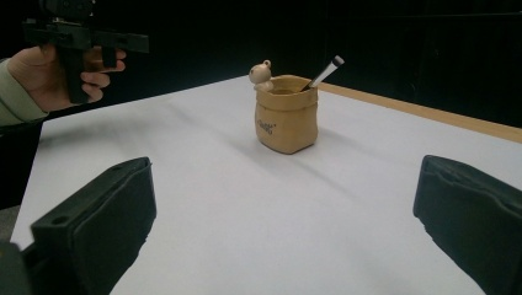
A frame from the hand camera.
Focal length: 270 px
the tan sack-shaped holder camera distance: 12.1 inches
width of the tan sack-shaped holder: 2.9 inches
